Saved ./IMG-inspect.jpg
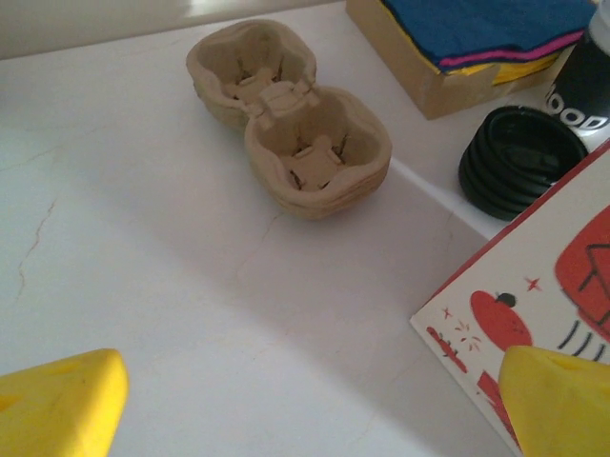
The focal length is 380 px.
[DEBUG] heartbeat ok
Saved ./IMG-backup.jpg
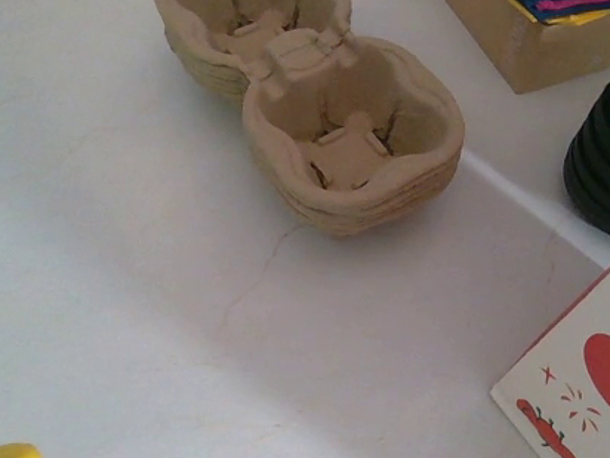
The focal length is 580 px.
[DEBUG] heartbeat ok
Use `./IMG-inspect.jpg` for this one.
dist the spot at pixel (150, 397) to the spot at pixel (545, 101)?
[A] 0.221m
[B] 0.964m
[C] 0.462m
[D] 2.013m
C
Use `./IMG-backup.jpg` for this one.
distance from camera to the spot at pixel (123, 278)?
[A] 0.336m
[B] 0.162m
A
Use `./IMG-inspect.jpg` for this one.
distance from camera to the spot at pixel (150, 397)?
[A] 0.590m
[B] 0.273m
B
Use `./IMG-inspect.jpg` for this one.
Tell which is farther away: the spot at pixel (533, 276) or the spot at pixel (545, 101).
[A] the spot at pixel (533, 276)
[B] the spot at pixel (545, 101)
B
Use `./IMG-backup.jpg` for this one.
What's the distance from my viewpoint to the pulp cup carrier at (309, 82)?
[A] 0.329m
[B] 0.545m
A
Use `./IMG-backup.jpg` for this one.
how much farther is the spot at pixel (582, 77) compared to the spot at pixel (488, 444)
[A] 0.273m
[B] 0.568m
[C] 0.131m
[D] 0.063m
C
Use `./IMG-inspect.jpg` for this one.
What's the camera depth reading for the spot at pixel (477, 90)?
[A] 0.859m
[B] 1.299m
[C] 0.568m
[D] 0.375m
D
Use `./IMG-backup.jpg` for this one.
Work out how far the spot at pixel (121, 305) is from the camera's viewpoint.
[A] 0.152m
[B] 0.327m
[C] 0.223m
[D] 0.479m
B
